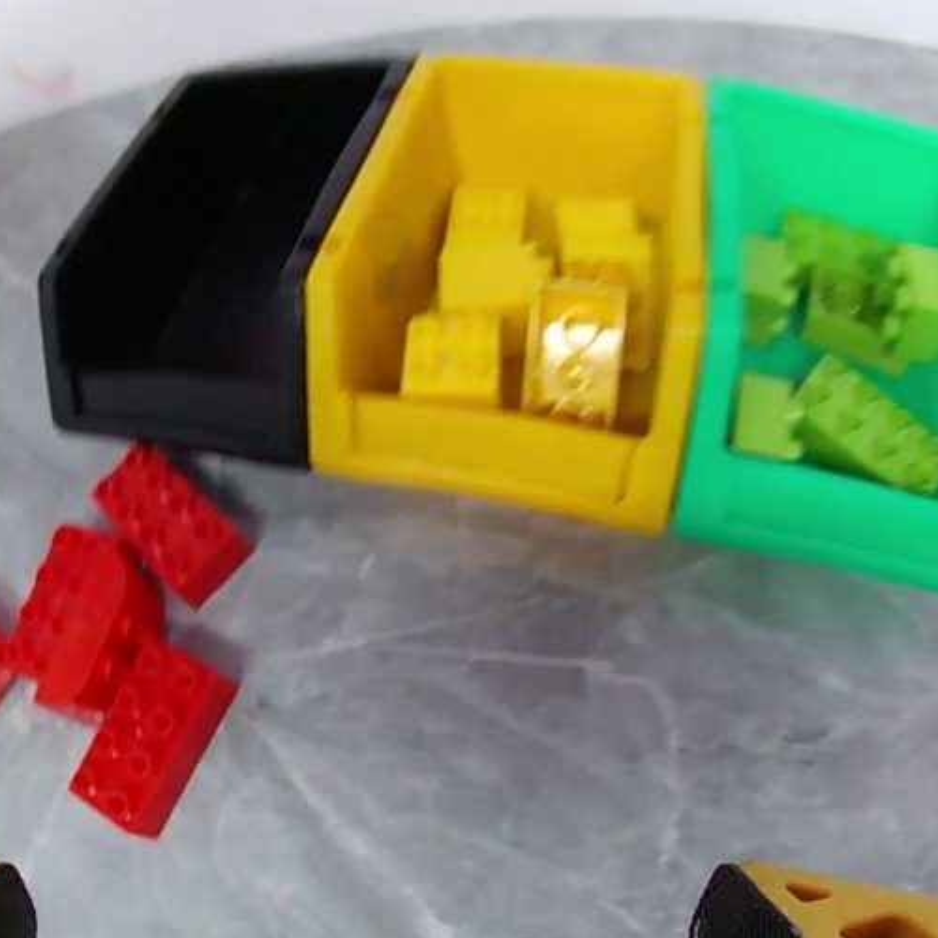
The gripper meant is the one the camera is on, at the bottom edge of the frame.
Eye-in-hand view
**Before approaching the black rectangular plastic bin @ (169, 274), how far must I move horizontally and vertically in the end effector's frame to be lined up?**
left 9 centimeters and up 3 centimeters

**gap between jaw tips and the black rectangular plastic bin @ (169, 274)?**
32 centimeters

